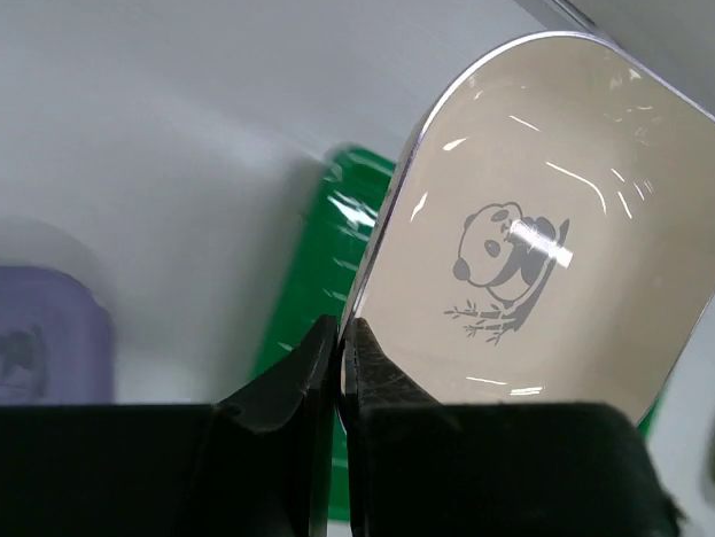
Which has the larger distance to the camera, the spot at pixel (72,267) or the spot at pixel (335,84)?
I think the spot at pixel (335,84).

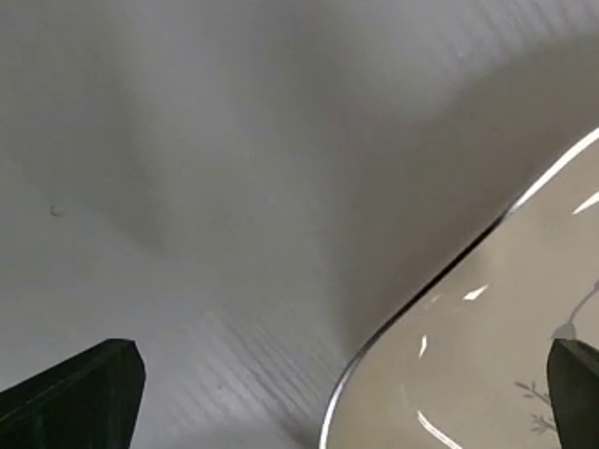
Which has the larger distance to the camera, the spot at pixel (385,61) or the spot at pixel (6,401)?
I think the spot at pixel (385,61).

